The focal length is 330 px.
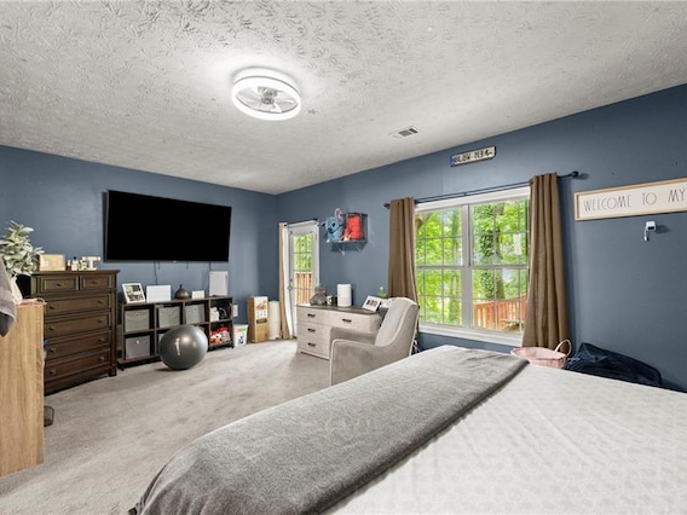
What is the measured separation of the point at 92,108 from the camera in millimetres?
2812

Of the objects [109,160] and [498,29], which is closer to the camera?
[498,29]

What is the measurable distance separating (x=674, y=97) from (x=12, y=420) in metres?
5.06

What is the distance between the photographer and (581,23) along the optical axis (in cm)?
177

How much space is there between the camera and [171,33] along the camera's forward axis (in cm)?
191

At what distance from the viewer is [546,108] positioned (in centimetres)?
275

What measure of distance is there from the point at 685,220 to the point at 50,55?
14.6 ft

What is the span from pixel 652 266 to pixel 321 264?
3975mm

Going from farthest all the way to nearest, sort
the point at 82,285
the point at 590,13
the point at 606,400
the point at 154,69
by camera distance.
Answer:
the point at 82,285 > the point at 154,69 > the point at 590,13 > the point at 606,400

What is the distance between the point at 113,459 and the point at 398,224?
3350 millimetres

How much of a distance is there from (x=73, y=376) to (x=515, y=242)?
4.75 metres

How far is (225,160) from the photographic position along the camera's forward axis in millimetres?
4173

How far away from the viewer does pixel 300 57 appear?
2093mm

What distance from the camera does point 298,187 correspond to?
18.7ft

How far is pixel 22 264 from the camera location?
2822mm

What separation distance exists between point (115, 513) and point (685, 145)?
4331 millimetres

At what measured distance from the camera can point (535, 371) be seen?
6.12 feet

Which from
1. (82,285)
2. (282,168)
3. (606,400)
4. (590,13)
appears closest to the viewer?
(606,400)

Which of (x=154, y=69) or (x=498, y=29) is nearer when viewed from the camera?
(x=498, y=29)

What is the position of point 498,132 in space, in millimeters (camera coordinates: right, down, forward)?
(1572, -1260, 3270)

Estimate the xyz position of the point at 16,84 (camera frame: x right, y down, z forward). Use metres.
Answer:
(-2.27, -1.21, 2.45)

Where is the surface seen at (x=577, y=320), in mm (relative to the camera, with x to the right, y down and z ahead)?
(2080, 563, 2842)
